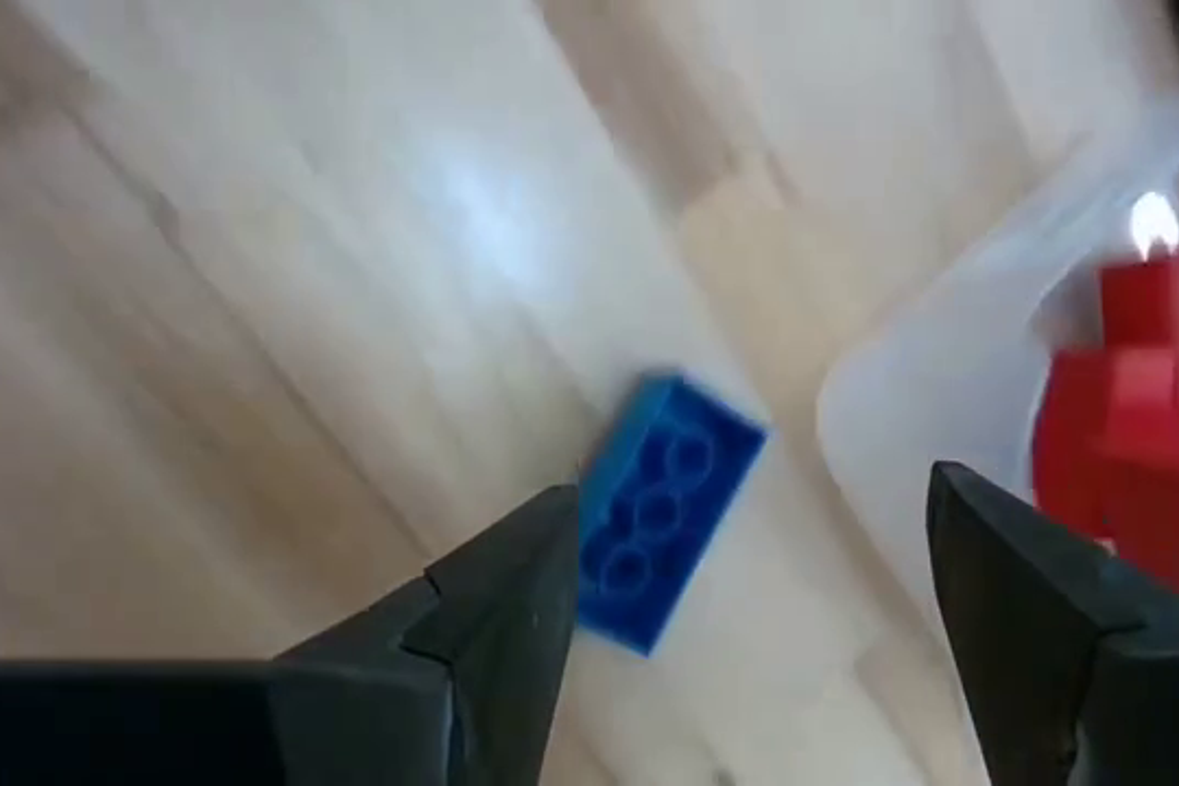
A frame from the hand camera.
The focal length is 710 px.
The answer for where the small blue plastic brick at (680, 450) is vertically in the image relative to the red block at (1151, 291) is down.
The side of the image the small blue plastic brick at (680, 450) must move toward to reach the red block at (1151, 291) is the right.
